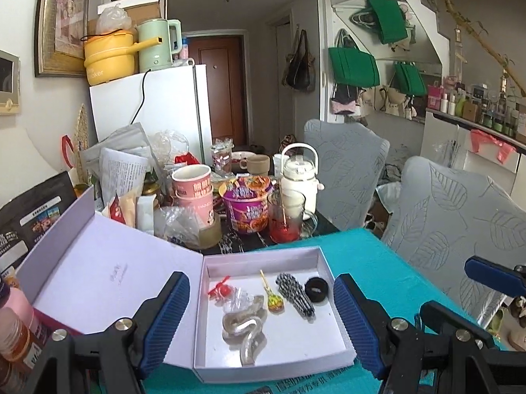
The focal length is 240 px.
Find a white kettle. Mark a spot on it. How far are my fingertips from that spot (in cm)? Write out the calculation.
Where the fingertips would meet: pixel (258, 274), depth ~ 13.1 cm
White kettle: pixel (300, 171), depth ~ 57.6 cm
Forward = object depth - fingertip depth = 57.6 - 13.1 = 44.5 cm
Right of the fingertips ~ 10.1 cm
Down from the fingertips ~ -13.2 cm
Straight-line distance = sqrt(forward**2 + right**2 + down**2) = sqrt(44.5**2 + 10.1**2 + (-13.2)**2) = 47.5 cm
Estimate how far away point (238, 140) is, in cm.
402.7
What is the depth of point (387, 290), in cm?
40.2
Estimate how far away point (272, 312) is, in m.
0.39
